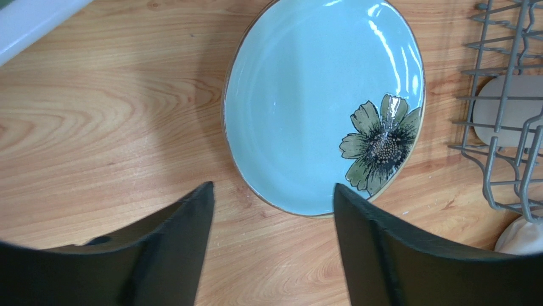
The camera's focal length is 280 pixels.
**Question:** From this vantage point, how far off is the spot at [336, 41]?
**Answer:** around 0.240m

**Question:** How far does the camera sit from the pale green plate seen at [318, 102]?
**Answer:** around 0.249m

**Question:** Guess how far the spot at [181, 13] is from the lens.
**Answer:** around 0.214m

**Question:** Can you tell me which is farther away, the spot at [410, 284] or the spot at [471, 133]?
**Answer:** the spot at [471, 133]

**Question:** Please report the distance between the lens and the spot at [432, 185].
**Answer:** around 0.347m

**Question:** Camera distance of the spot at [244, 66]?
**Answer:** around 0.201m

